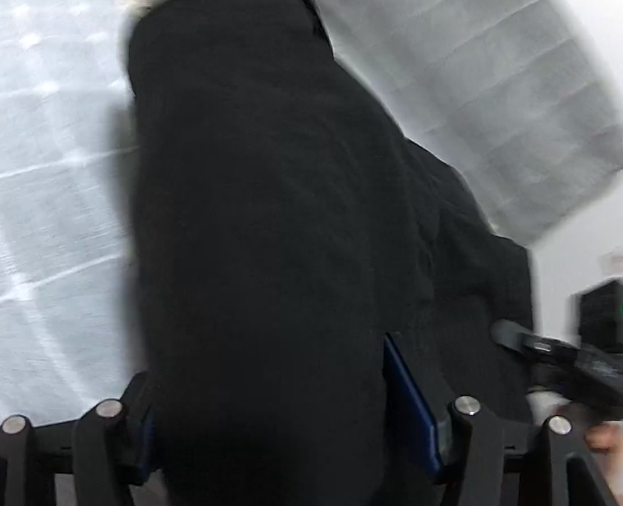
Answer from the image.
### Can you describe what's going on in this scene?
A large piece of black fabric fills the middle of the view, reaching down between the gripper's two dark jaws. Beneath it is a silvery-grey sheet marked with a grid of lines, with a plain white area beyond. At the right edge there is another dark mechanical device and a bit of what looks like someone's hand.

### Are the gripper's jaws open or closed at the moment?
The gripper is open, with its jaws spread well apart.

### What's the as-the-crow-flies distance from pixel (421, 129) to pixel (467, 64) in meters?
0.222 m

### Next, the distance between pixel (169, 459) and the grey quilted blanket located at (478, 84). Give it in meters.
0.926 m

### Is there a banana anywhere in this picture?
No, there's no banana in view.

